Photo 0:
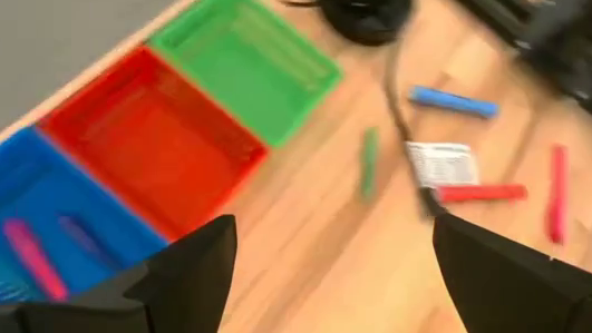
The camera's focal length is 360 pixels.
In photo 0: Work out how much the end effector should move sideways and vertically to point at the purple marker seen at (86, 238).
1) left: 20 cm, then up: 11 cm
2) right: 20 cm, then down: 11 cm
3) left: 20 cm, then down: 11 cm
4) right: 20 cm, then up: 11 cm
3
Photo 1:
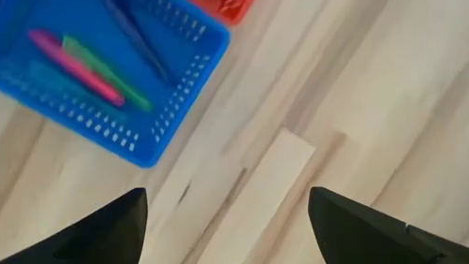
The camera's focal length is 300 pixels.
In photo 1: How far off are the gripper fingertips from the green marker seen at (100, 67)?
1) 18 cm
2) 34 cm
1
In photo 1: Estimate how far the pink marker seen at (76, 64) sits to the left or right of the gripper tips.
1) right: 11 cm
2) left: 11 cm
2
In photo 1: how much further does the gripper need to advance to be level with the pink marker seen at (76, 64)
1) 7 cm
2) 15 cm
2
